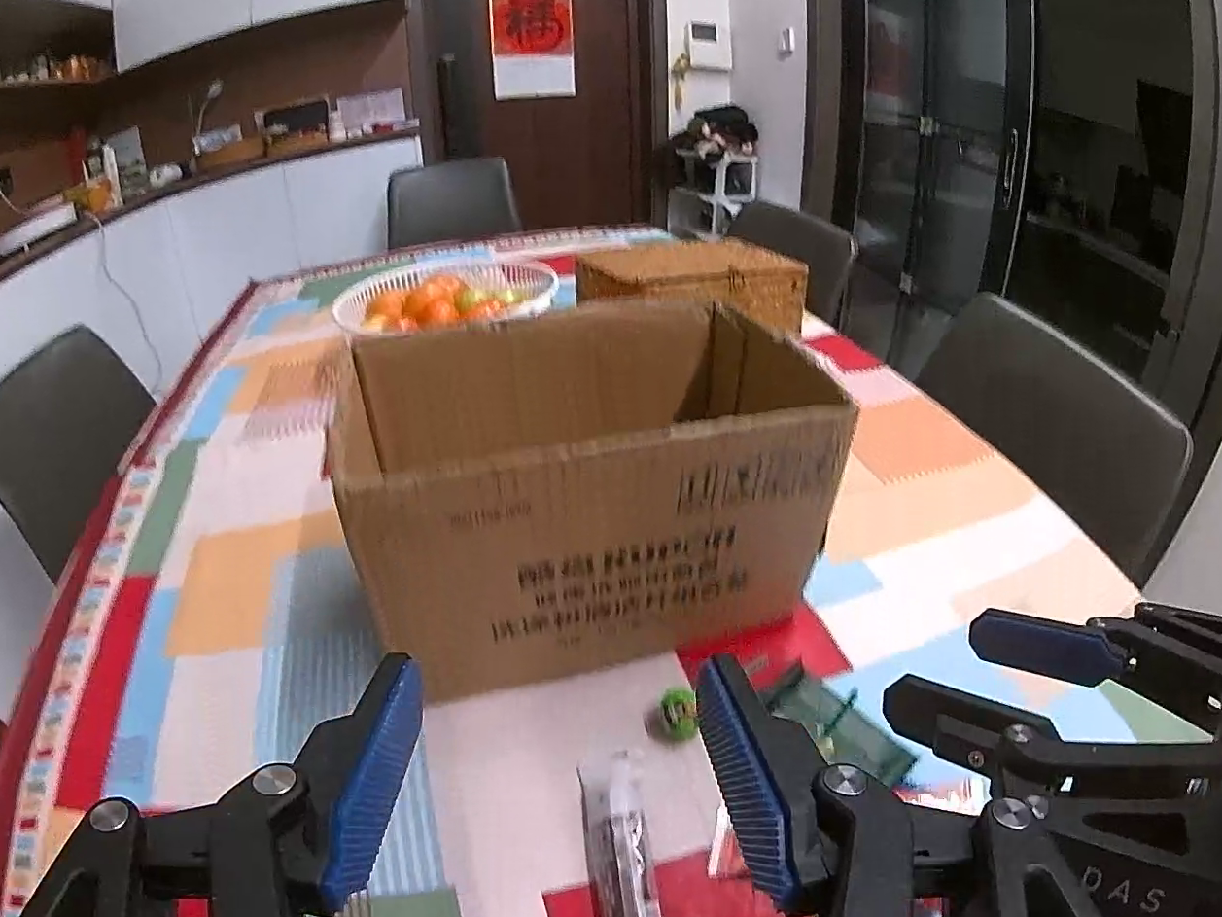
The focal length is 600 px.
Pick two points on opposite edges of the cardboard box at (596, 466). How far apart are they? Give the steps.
Actual span ≈ 20.1 cm
Edges: (574, 312), (625, 659)
Apparent span = √((625 − 574)² + (659 − 312)²) = 351 px
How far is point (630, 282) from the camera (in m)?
0.570
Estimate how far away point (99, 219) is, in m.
1.085
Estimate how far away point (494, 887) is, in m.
0.228
